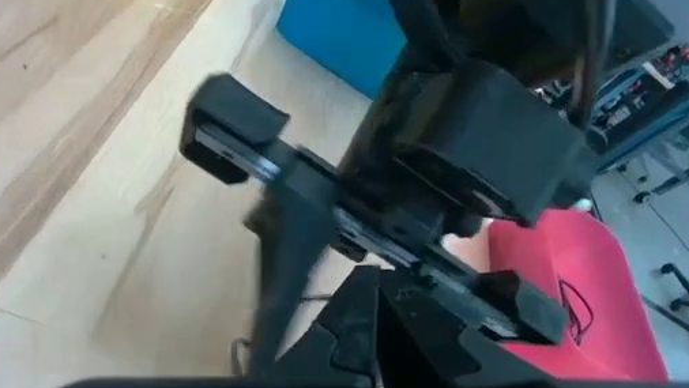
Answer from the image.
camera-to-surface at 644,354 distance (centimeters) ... 37.6
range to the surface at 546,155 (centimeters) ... 13.9
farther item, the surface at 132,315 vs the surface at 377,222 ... surface at 132,315
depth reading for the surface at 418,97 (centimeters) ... 16.2
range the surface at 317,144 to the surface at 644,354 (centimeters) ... 33.2
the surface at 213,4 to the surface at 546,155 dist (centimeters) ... 36.0
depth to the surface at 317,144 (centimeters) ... 37.7
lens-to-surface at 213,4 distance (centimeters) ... 40.4
